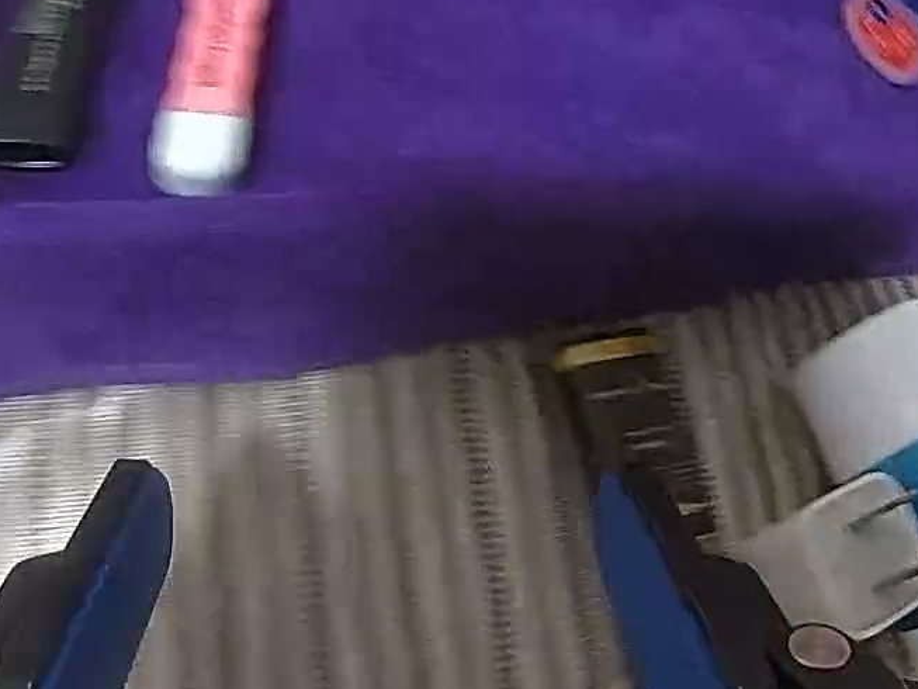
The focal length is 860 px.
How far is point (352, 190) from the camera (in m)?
0.14
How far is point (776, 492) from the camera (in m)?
0.16
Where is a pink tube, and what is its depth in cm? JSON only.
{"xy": [218, 47], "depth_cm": 17.7}
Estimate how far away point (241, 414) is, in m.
0.15
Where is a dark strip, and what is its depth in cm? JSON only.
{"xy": [644, 421], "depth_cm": 15.5}
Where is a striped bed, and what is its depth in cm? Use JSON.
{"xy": [256, 615], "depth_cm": 13.6}
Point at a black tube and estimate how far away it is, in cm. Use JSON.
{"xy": [44, 47], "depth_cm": 17.1}
